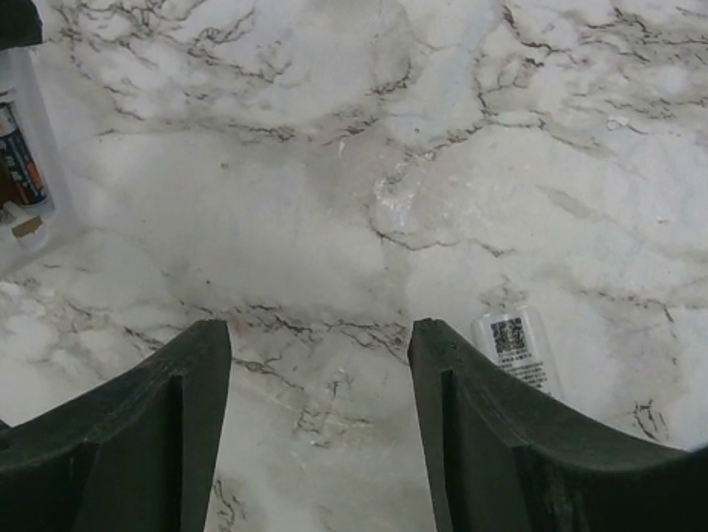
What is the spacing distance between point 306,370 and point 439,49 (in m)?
0.136

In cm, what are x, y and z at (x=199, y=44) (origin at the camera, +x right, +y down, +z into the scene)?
(-6.9, -9.9, 26.4)

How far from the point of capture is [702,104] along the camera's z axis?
203 mm

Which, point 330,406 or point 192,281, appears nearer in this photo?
point 330,406

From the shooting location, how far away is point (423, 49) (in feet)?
0.767

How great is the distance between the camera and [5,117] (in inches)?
7.99

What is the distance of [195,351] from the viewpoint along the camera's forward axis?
11.7cm

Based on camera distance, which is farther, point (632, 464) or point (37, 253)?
point (37, 253)

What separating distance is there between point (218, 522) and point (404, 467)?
8.1 cm

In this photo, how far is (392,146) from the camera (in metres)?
0.233

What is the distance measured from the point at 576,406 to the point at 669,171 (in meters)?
0.086

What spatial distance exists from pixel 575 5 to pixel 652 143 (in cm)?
5.9

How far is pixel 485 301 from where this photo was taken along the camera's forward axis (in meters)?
0.217

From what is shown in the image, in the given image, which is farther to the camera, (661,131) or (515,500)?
(661,131)

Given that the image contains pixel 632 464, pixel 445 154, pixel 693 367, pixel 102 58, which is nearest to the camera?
pixel 632 464

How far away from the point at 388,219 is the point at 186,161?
0.314ft

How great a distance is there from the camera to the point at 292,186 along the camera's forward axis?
244 mm

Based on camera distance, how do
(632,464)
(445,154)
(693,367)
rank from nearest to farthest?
(632,464) → (693,367) → (445,154)

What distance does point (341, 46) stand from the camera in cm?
24.4

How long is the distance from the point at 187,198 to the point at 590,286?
0.545 feet

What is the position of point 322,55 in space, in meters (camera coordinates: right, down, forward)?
(-0.013, -0.087, 0.246)

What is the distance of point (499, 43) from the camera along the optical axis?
8.87 inches

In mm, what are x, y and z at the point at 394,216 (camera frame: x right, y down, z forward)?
(15, -19, 230)
